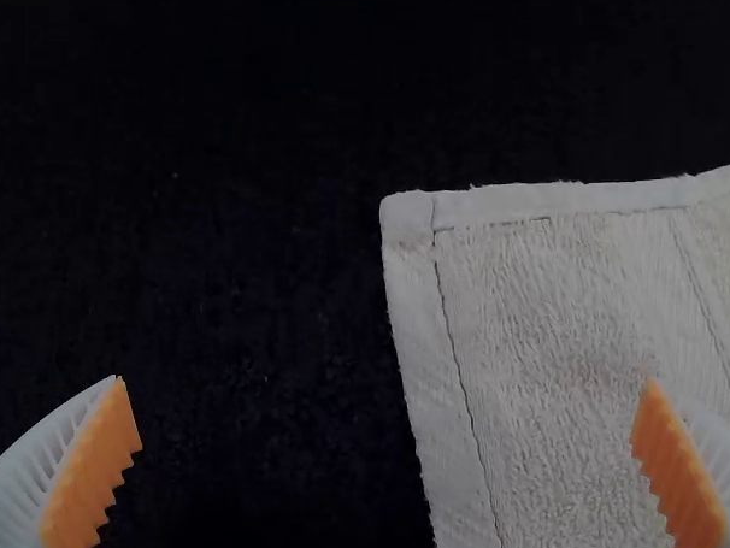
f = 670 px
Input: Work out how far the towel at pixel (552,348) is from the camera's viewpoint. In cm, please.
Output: Close to 15.3 cm.
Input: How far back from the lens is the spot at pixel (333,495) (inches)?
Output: Approximately 5.4 in.
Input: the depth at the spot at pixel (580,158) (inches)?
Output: 7.1 in or so.
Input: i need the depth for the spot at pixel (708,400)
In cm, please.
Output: Approximately 14.6 cm.
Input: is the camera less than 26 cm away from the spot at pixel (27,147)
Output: Yes.
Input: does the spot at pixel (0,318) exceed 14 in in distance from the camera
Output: No.
